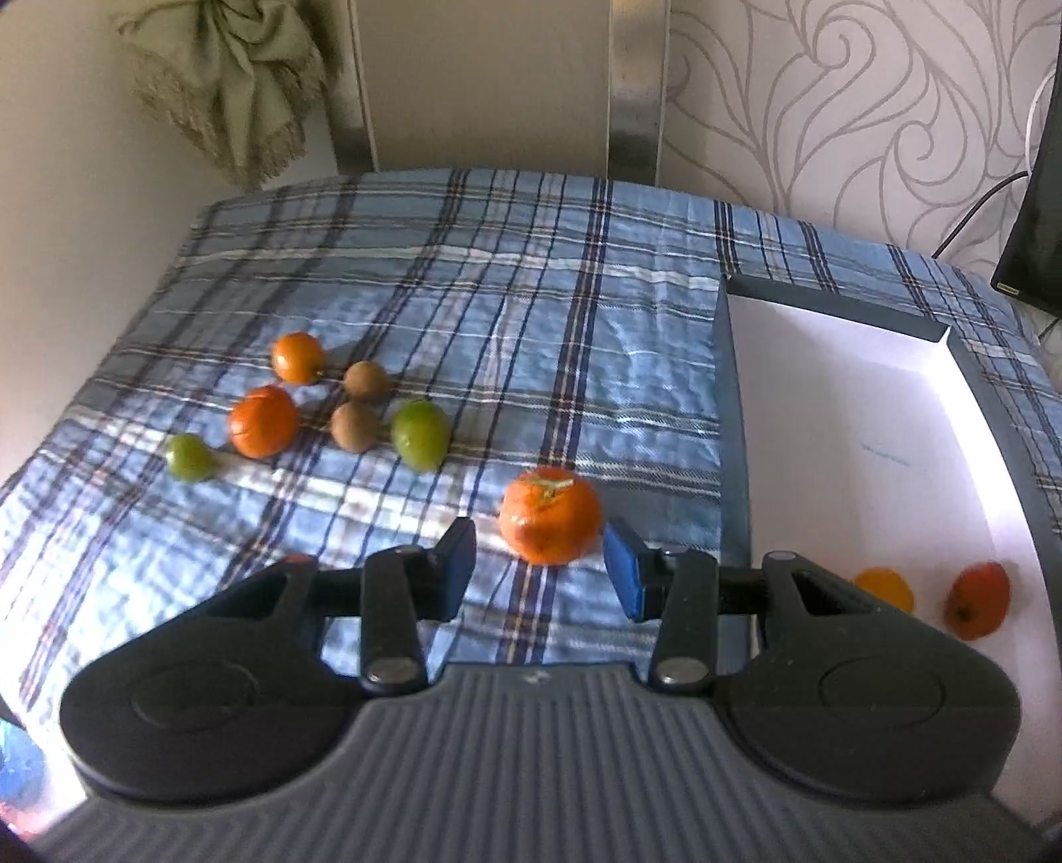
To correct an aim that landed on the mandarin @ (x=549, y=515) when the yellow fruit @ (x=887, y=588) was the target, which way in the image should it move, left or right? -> right
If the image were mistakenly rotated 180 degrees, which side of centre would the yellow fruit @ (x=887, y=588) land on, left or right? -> left
